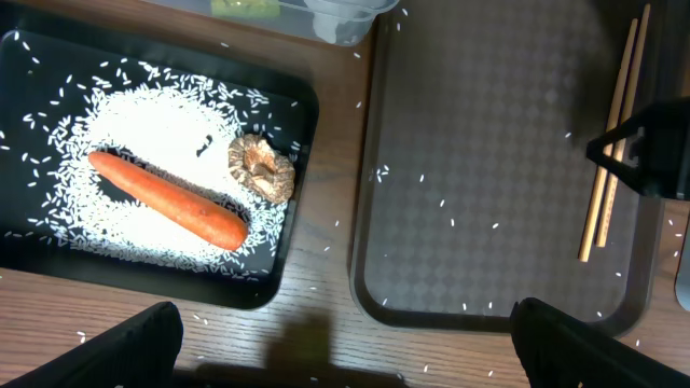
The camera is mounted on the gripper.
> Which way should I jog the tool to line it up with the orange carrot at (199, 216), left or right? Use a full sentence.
With the gripper as reference, the orange carrot at (199, 216) sits to the left.
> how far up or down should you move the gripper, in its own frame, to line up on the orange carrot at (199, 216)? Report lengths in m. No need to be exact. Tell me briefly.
Move 0.06 m down.
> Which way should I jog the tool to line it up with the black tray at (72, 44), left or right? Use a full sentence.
With the gripper as reference, the black tray at (72, 44) sits to the left.
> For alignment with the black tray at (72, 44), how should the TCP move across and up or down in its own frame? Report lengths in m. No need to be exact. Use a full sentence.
It's 0.22 m left and 0.06 m up in the gripper's frame.
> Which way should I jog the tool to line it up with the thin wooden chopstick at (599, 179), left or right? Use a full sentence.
With the gripper as reference, the thin wooden chopstick at (599, 179) sits to the right.
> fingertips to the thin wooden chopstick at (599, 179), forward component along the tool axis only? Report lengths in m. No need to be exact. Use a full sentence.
The approach depth from the fingertips to the thin wooden chopstick at (599, 179) is about 0.24 m.
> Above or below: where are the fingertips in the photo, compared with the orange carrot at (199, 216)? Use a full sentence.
The fingertips appear below the orange carrot at (199, 216) in the photo.
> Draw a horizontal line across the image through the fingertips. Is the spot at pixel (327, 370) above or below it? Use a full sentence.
The spot at pixel (327, 370) appears below the fingertips in the image.
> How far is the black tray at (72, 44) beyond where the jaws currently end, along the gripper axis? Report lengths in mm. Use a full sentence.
Measured along the approach axis, the fingertips are short of the black tray at (72, 44) by 234 mm.
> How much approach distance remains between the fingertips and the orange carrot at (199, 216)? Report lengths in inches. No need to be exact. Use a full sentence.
For the fingertips to be even with the orange carrot at (199, 216), the arm must advance 7 in.
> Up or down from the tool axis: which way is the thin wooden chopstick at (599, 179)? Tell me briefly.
Go down.
